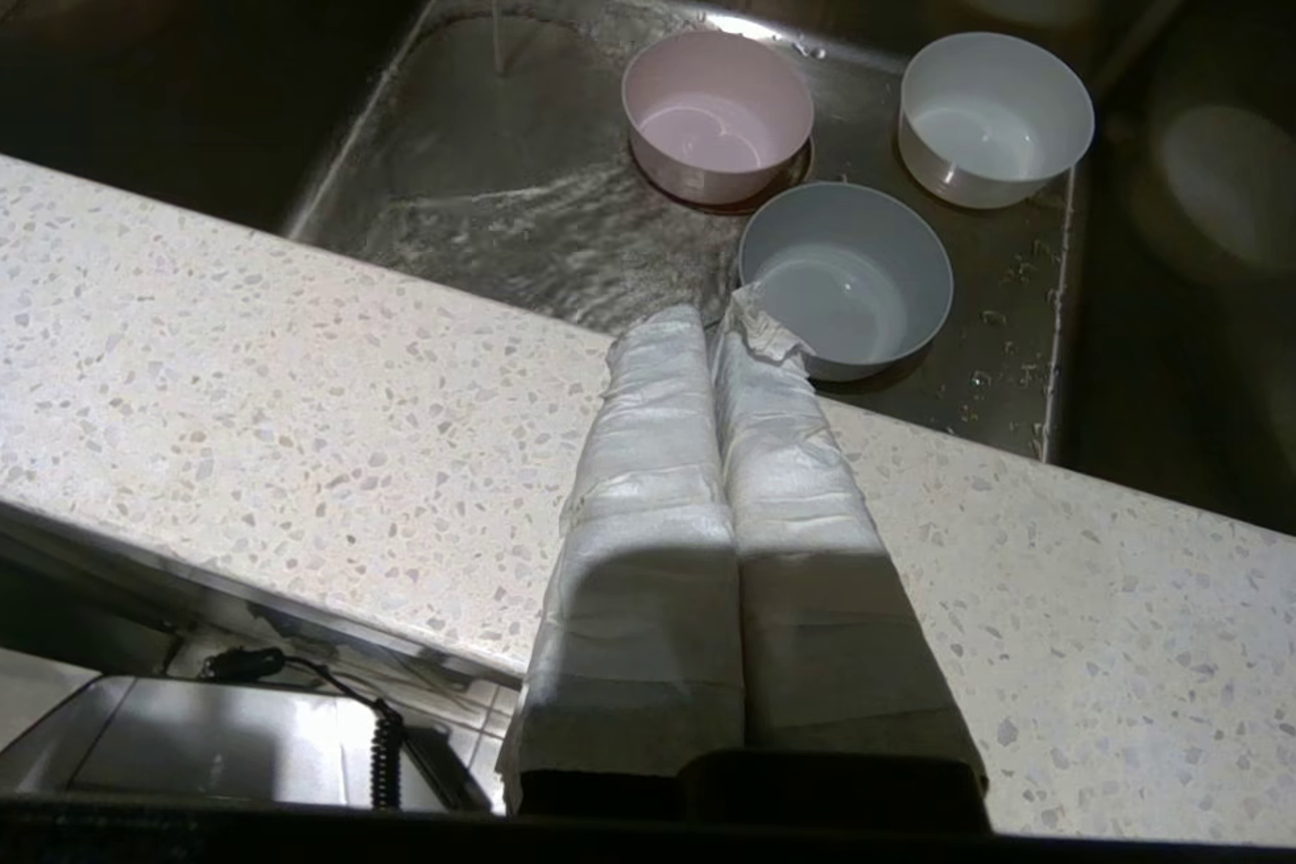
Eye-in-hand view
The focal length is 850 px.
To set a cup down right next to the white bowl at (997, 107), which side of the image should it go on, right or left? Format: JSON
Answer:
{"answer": "right"}
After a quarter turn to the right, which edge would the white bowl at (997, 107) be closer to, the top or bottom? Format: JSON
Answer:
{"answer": "bottom"}
